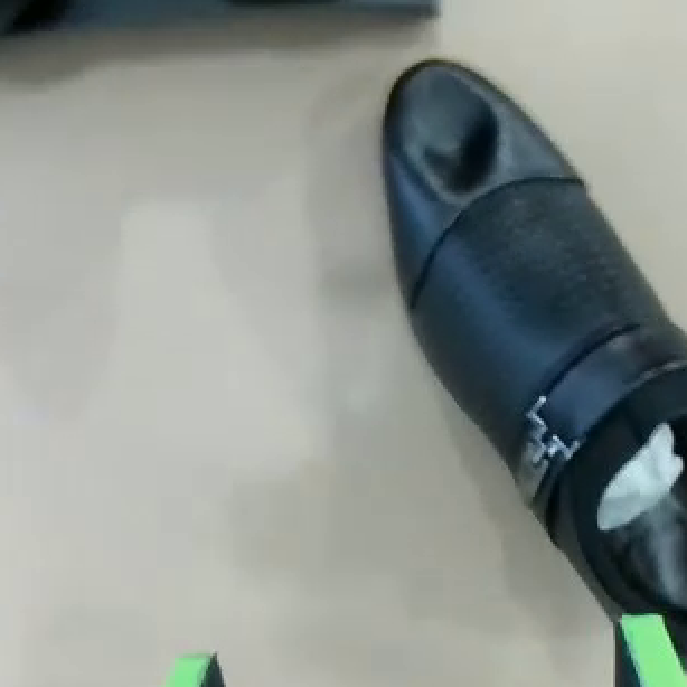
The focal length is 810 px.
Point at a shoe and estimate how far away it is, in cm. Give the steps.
Pixel: (544, 330)
Edge pixels: (487, 437), (667, 316)
Size in the image = sqrt((667 - 487)**2 + (437 - 316)**2) = 217 px
Real size ~ 8.3 cm
Depth = focal length * real size / size in the image = 810 * 8.3 / 217 = 31.0 cm
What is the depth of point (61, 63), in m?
0.328
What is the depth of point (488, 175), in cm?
30.6
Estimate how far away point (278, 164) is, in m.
0.340
